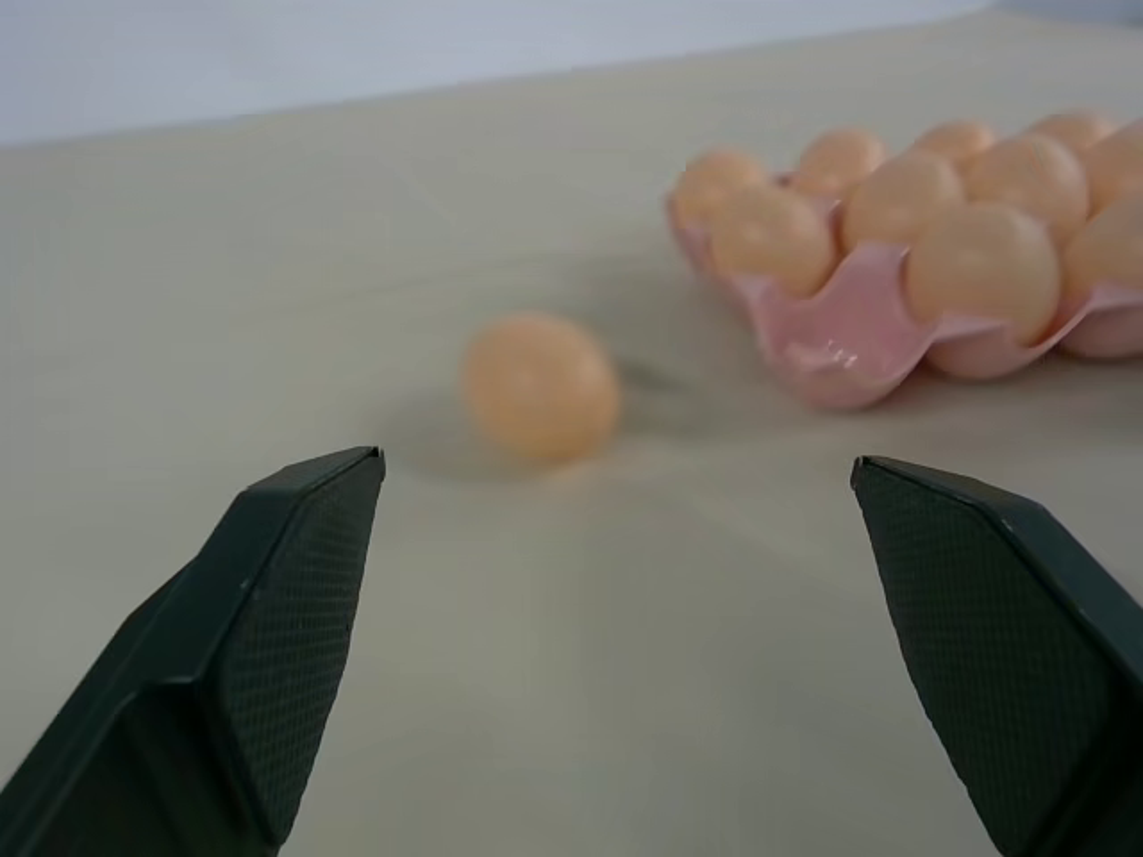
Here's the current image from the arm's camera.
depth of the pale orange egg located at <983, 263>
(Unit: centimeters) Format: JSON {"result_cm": 19.8}
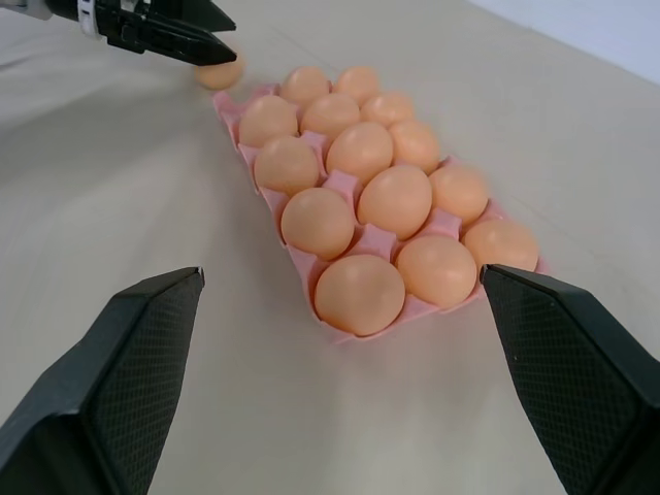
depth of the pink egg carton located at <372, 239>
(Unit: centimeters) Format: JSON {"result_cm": 21.5}
